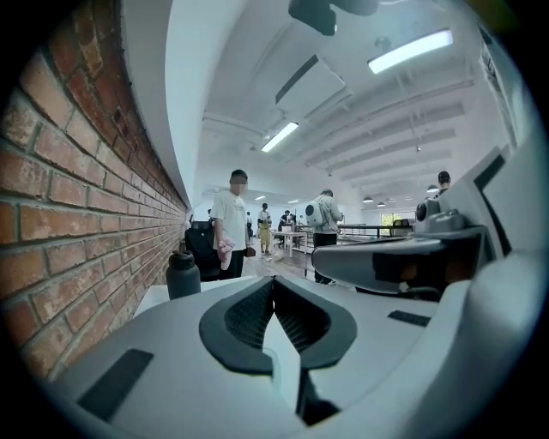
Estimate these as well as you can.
Is it the surface at (242, 125) or the surface at (269, 189) that's closer to the camera?

The surface at (242, 125) is closer.

What's the distance to the surface at (249, 165) from the camera position?

Roughly 357 centimeters from the viewpoint.

Find the depth of the surface at (254, 160).

Maybe 361 centimeters.

what's the real distance the surface at (242, 125) to the surface at (209, 258)

approx 221 centimeters

Distance of the surface at (159, 255) from the lens?

72 centimeters.

What is the true 3D distance from the surface at (249, 165) to the surface at (269, 189)?

Just about 93 centimeters.

I'd like to know which is nearer the camera: the surface at (284, 123) or the surface at (209, 258).

The nearer one is the surface at (209, 258).

